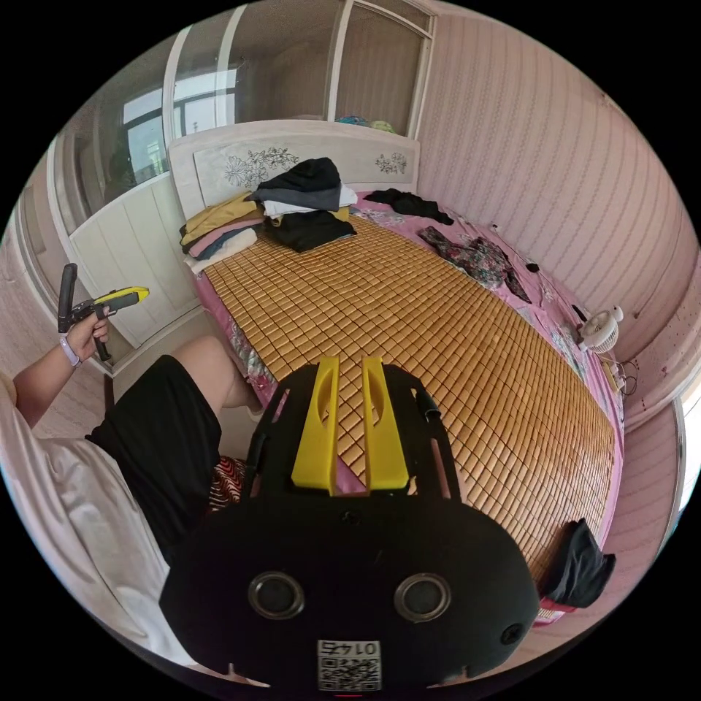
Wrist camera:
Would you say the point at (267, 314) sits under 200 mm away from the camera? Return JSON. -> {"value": false}
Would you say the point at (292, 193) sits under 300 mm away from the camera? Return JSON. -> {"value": false}
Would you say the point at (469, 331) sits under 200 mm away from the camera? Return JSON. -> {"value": false}
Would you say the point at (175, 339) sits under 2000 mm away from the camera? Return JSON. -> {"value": true}
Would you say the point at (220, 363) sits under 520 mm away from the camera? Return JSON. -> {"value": true}
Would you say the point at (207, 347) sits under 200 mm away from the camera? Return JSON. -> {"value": false}
